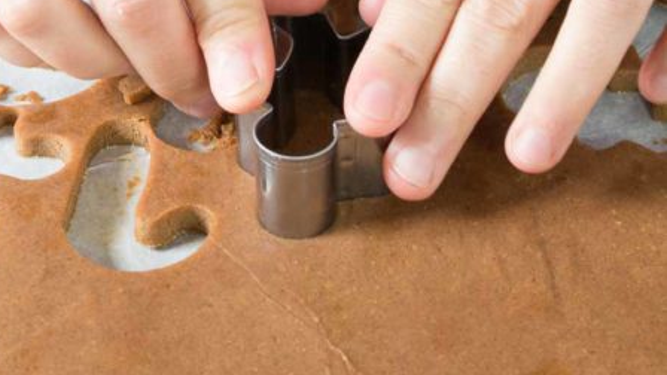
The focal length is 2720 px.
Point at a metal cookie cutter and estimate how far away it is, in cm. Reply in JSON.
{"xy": [322, 145], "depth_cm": 70.1}
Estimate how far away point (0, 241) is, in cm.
68.1
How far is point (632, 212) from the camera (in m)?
0.67
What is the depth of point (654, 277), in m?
0.66
